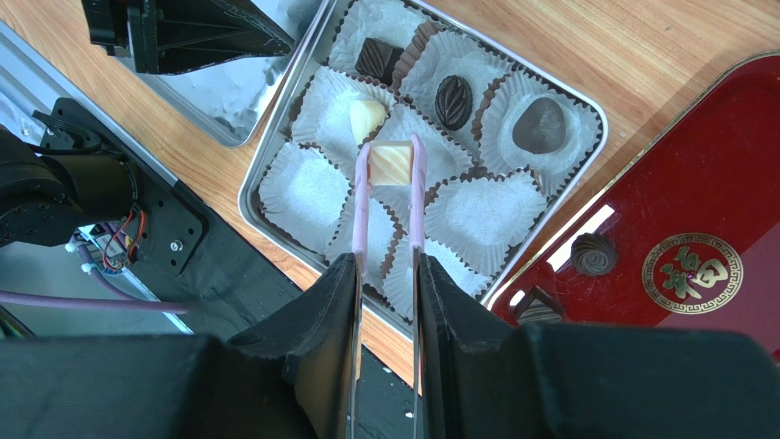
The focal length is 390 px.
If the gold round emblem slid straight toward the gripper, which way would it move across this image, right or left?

left

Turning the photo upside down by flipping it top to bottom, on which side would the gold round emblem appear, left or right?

right

